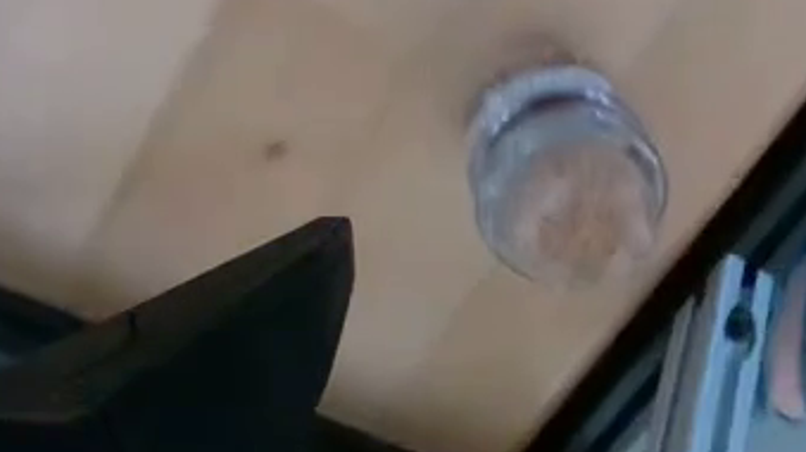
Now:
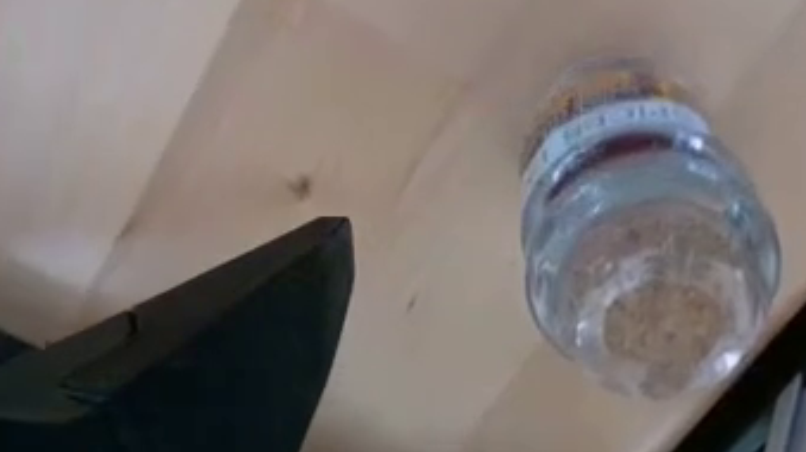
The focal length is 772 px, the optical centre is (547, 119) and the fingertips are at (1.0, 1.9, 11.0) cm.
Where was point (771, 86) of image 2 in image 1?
[661, 60]
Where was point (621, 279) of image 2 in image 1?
[550, 201]
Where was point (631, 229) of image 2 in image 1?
[557, 164]
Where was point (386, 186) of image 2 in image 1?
[349, 146]
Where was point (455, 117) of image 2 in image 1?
[406, 87]
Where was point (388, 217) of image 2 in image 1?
[352, 171]
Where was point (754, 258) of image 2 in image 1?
[647, 184]
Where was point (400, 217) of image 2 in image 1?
[363, 172]
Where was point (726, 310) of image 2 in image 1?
[627, 221]
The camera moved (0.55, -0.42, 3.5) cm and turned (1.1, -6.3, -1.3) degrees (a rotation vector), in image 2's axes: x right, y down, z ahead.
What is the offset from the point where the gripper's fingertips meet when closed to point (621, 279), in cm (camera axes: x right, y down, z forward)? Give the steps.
In image 1: (550, 201)
Lens distortion: small
Corrected for the turn = (550, 201) rotated by (-1.1, 6.3, 1.3) degrees = (633, 218)
Shift in y = 218 − 279 = -61 px
Pixels from centre = 218 − 119 = 99 px
Depth = (focal length × move down − pixels from centre × move ahead) / shift = (772 × (-0.42) − 99 × 3.5) / (-61) = (-324.24 − 346.5) / (-61) = -670.74 / (-61) = 11.0 cm
Right of the camera = (x − centre x) × depth / focal length = (621 − 547) × 11.0 / 772 = 1.1 cm
Down from the camera = (y − centre y) × depth / focal length = (279 − 119) × 11.0 / 772 = 2.3 cm
From the fingertips = (right, down, depth) − fingertips = (1.1, 2.3, 11.0) − (1.0, 1.9, 11.0) = (0.1, 0.4, 0.0) cm
Is that point where the fingertips would close? yes
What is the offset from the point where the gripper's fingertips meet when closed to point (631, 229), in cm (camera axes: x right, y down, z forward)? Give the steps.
In image 1: (557, 164)
Lens distortion: small
Corrected for the turn = (557, 164) rotated by (-1.1, 6.3, 1.3) degrees = (641, 180)
Shift in y = 180 − 229 = -49 px
Pixels from centre = 180 − 119 = 61 px
Depth = (focal length × move down − pixels from centre × move ahead) / shift = (772 × (-0.42) − 61 × 3.5) / (-49) = (-324.24 − 213.5) / (-49) = -537.74 / (-49) = 11.0 cm
Right of the camera = (x − centre x) × depth / focal length = (631 − 547) × 11.0 / 772 = 1.2 cm
Down from the camera = (y − centre y) × depth / focal length = (229 − 119) × 11.0 / 772 = 1.6 cm
From the fingertips = (right, down, depth) − fingertips = (1.2, 1.6, 11.0) − (1.0, 1.9, 11.0) = (0.2, -0.3, 0.0) cm
Is that point where the fingertips would close? yes
